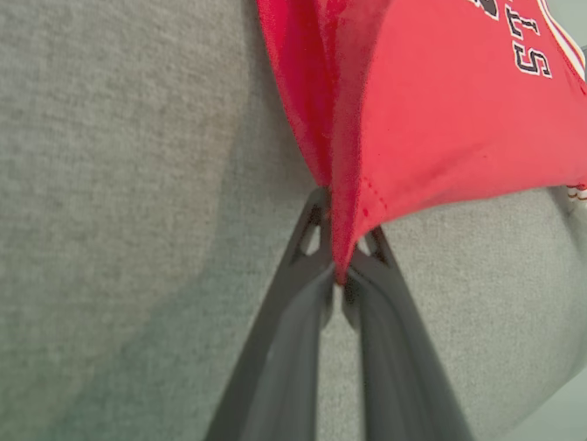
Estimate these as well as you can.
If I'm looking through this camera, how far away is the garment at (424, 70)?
0.157 m
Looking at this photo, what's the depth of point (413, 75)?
0.152 m
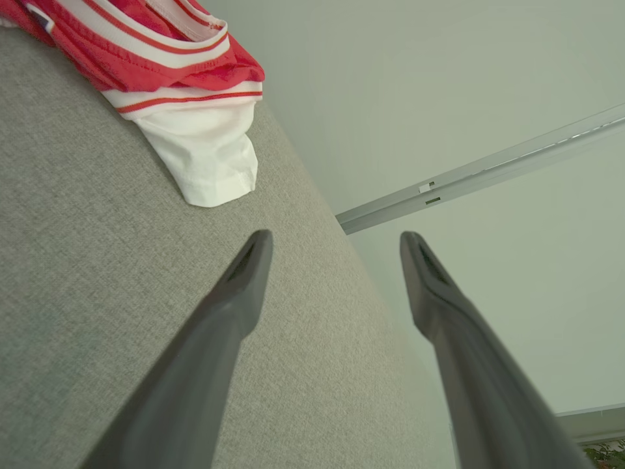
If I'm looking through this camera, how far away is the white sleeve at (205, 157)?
0.209 m
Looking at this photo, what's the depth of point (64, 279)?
0.139 m
